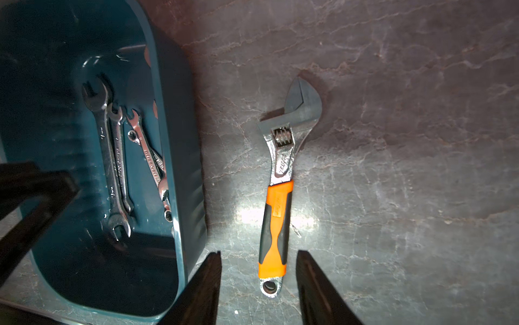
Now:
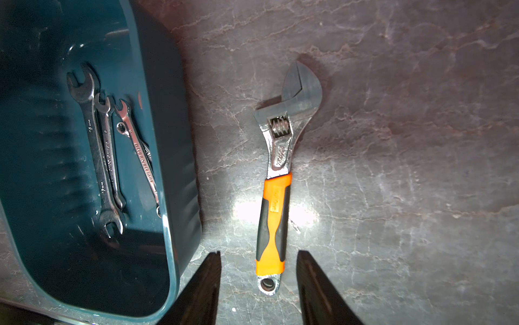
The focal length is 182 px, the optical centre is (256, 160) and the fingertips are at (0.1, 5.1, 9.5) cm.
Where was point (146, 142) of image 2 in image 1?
[155, 150]
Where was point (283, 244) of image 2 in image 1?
[285, 248]
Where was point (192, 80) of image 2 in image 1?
[200, 92]
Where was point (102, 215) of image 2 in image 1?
[111, 218]
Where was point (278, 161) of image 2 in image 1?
[280, 169]
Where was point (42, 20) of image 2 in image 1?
[60, 34]
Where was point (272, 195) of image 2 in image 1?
[275, 200]
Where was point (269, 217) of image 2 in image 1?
[272, 221]
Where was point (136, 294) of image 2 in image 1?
[141, 295]
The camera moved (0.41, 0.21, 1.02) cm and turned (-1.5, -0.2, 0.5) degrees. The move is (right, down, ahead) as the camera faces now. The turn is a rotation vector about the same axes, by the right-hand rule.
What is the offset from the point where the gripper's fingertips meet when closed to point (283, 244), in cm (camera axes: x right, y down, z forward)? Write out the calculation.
In image 1: (285, 248)
Lens distortion: small
With the camera's turn undone = (285, 248) rotated by (1.5, 0.2, -0.5) degrees = (286, 242)
Shift in x = 286 − 283 = 3 px, too small to triangulate
Estimated depth ≈ 16.8 cm
Right of the camera ≈ 2.5 cm
Down from the camera ≈ 7.2 cm
Offset = (right, down, depth) − fingertips = (2.5, 7.2, 16.8) − (0.1, 5.1, 9.5) = (2.4, 2.1, 7.3) cm
Would closing now pinch that exact spot? no
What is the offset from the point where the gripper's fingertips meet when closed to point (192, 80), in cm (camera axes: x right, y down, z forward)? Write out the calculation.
In image 1: (200, 92)
Lens distortion: small
With the camera's turn undone = (200, 92) rotated by (1.5, 0.2, -0.5) degrees = (200, 87)
Shift in x = 200 − 192 = 8 px, too small to triangulate
Estimated depth ≈ 17.0 cm
Right of the camera ≈ -6.0 cm
Down from the camera ≈ -6.9 cm
Offset = (right, down, depth) − fingertips = (-6.0, -6.9, 17.0) − (0.1, 5.1, 9.5) = (-6.1, -12.0, 7.5) cm
Would closing now pinch that exact spot? no
